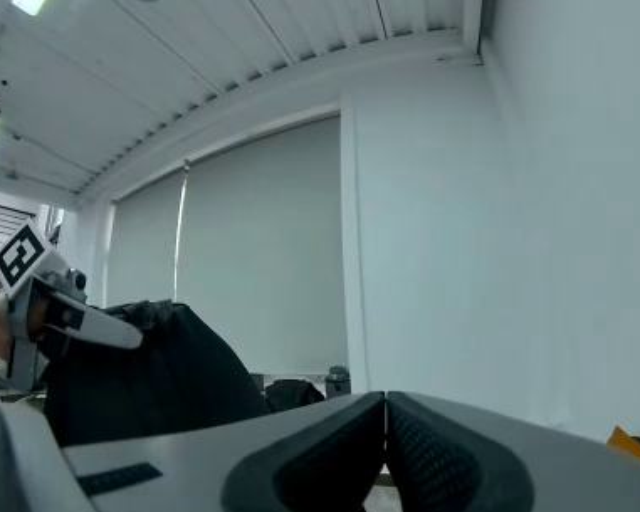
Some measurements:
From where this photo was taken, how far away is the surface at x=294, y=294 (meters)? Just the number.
1.694
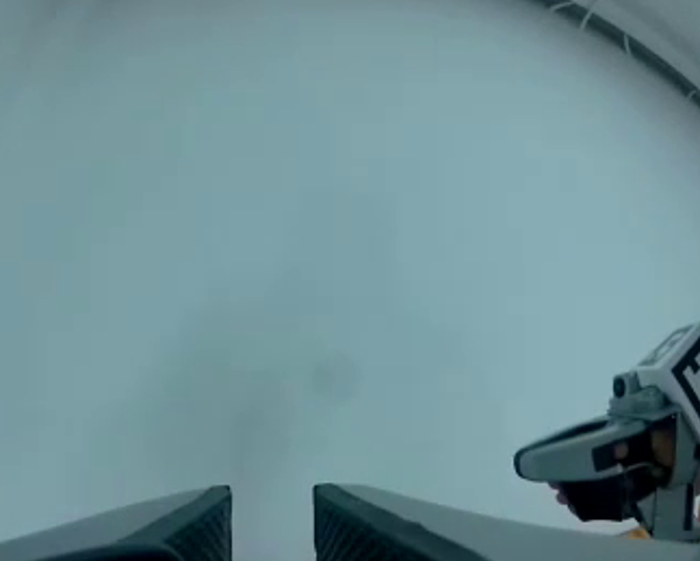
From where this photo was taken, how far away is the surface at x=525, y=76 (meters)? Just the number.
1.170
